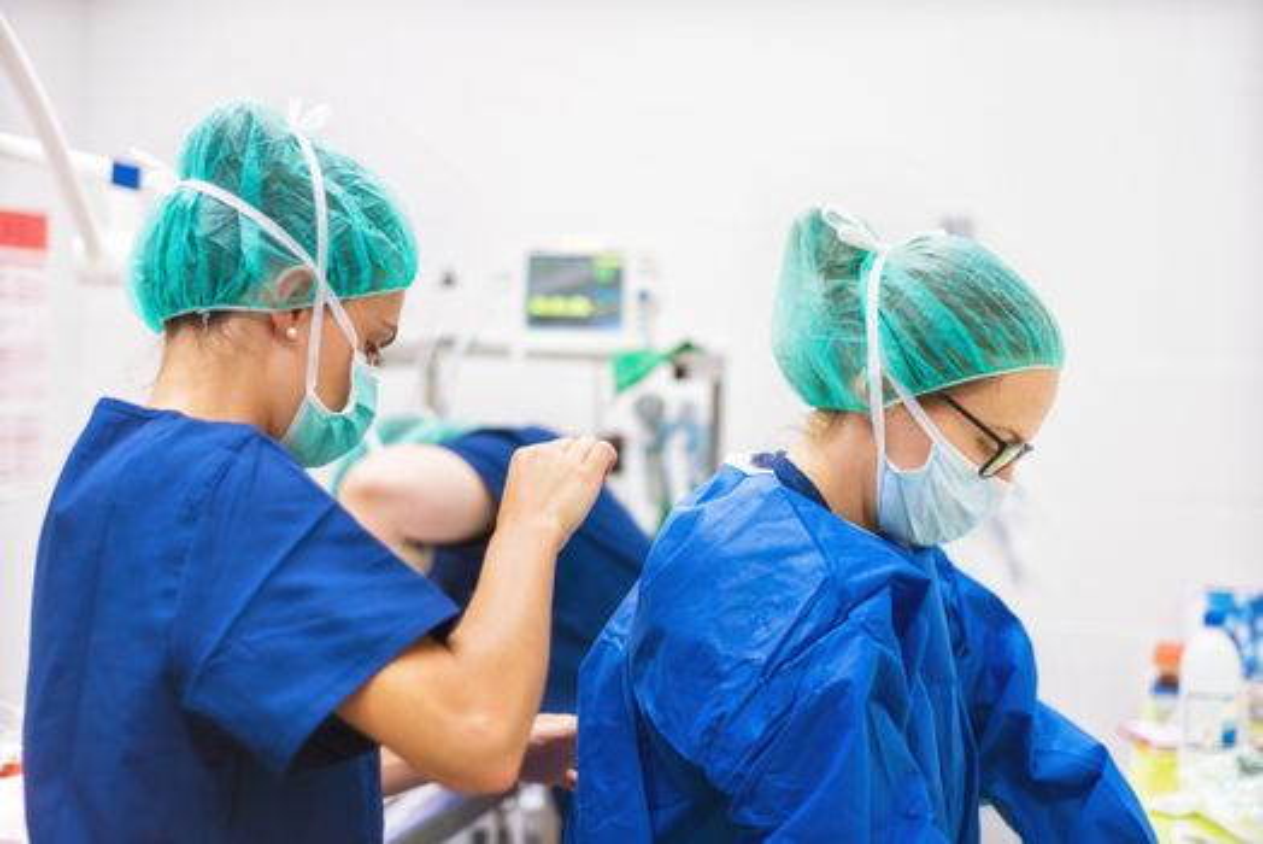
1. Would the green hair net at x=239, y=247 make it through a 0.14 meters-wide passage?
no
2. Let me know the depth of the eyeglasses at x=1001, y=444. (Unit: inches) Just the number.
71.4
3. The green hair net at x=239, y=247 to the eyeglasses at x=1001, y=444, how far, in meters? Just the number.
0.713
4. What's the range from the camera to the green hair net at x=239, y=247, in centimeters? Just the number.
164.0
